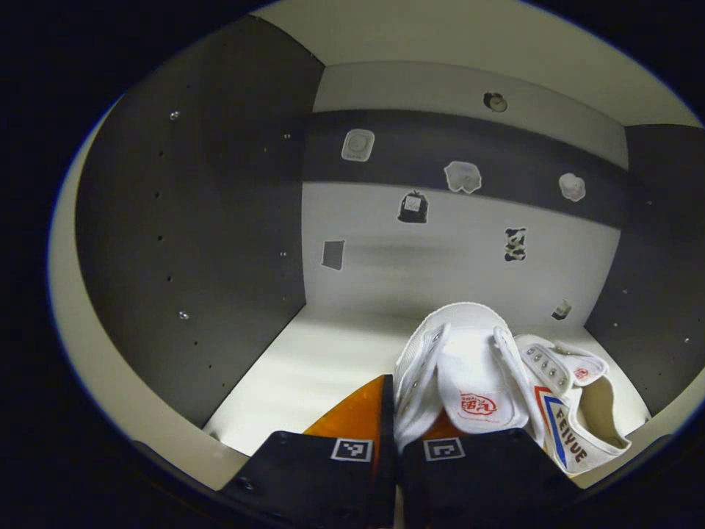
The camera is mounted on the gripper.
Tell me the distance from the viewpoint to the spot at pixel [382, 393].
~11.4 centimeters

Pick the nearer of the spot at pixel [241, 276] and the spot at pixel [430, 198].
the spot at pixel [241, 276]

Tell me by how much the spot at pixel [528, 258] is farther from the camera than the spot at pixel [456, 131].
~4.0 centimeters

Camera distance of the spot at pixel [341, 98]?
~24.5 centimeters

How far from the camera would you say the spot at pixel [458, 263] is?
~30.3 centimeters

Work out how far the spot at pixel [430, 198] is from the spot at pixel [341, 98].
~20.5 centimeters

